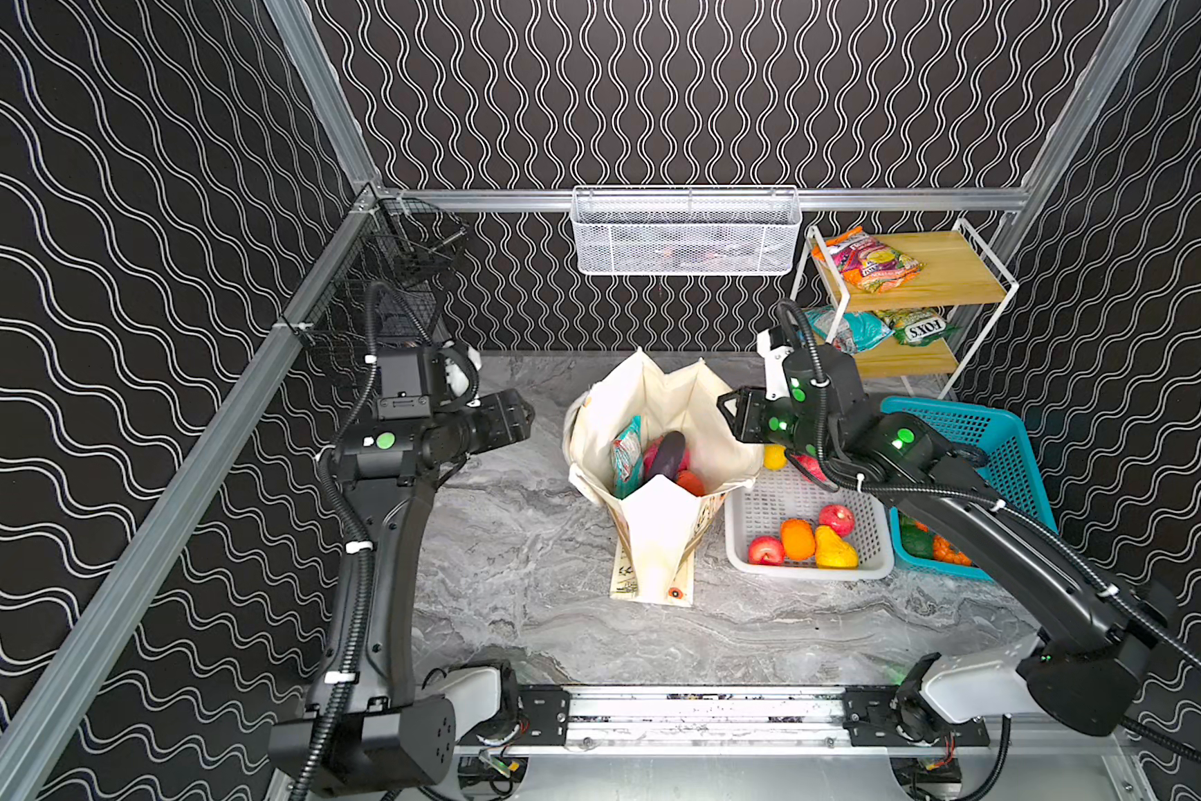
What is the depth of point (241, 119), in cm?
65.7
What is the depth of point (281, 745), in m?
0.361
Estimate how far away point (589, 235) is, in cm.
87.5
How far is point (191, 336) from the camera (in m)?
0.585
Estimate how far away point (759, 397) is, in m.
0.610
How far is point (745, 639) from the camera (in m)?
0.833
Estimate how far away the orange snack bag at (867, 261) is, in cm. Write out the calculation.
Endpoints: (828, 240), (906, 282)
True size: about 14.9 cm
Apparent size = sqrt((906 - 828)^2 + (282 - 240)^2) = 89 px
Focal length: about 520 px
Depth = focal length * true size / apparent size = 520 * 14.9 / 89 = 87.1 cm
